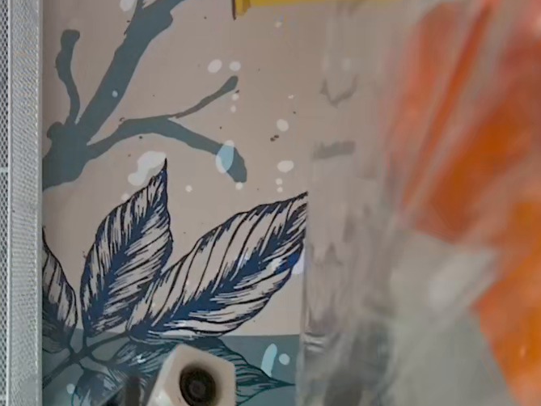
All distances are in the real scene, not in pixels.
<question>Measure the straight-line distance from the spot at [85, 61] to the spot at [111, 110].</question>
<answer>approximately 5.7 centimeters</answer>
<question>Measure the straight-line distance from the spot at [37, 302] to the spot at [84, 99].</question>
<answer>approximately 20.5 centimeters</answer>
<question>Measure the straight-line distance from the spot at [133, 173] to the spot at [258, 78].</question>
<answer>approximately 15.4 centimeters</answer>
